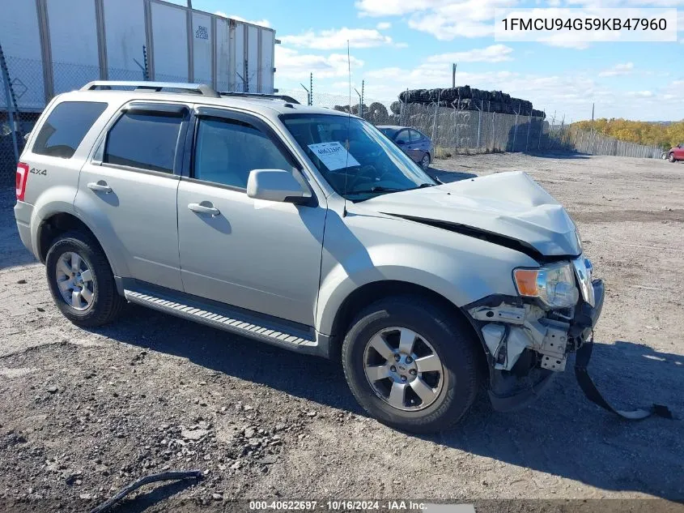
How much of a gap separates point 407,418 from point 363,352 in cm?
47

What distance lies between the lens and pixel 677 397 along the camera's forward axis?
13.7 feet

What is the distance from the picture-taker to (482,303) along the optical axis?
127 inches

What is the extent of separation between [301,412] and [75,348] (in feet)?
6.61

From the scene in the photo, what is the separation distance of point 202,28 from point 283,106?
46.2 ft

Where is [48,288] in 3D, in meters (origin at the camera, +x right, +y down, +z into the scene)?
(-3.00, 0.33, 6.08)

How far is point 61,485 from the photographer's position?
3031 mm

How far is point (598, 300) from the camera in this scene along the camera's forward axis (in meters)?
3.79

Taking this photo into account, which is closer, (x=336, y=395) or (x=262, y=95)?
(x=336, y=395)

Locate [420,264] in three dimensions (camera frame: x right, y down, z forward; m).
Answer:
(0.44, 0.05, 3.36)

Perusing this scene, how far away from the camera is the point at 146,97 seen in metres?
4.67

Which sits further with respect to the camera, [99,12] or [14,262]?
[99,12]

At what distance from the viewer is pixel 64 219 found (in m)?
4.98

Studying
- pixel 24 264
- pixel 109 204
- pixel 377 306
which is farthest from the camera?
pixel 24 264

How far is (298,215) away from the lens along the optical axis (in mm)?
3768

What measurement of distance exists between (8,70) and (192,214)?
35.8 feet

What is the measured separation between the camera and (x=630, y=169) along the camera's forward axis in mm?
29297

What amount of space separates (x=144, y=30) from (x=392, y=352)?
46.9 ft

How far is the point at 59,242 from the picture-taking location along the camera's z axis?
4.93 metres

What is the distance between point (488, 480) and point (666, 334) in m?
3.10

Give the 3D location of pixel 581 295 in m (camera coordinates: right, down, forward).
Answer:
(1.41, 0.23, 3.51)

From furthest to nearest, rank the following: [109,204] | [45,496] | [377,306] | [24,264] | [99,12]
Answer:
[99,12] → [24,264] → [109,204] → [377,306] → [45,496]

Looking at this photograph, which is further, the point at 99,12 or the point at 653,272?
the point at 99,12
